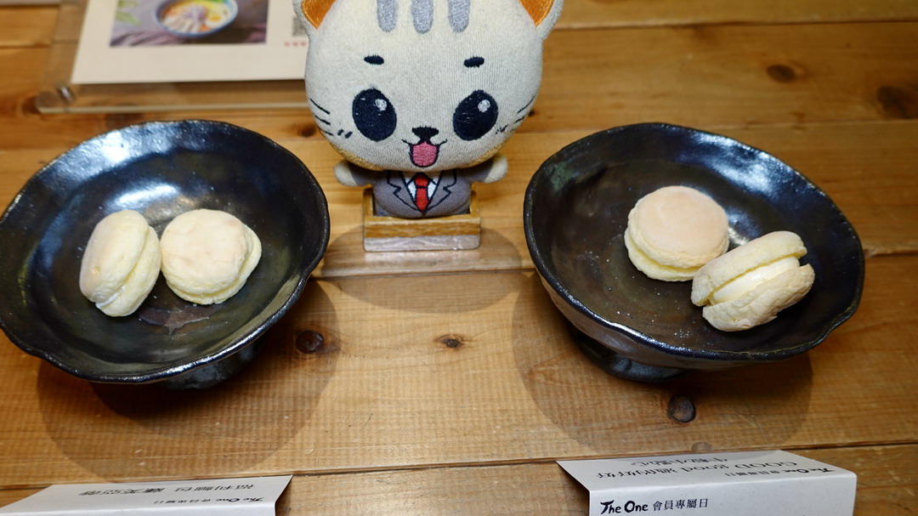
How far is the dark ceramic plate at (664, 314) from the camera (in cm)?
32.4
